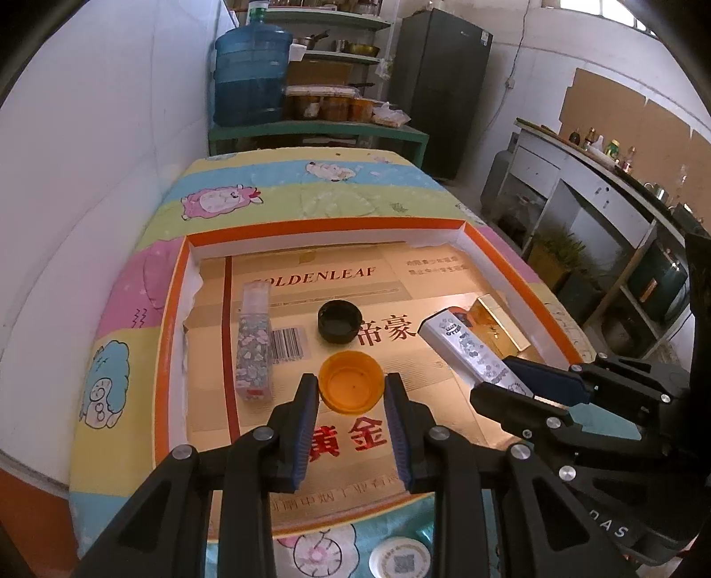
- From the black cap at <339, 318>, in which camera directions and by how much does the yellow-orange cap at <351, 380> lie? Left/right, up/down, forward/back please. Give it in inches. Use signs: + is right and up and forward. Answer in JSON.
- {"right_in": 0.3, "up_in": -1.1, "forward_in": -2.6}
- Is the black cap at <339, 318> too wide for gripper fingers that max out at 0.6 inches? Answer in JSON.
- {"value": true}
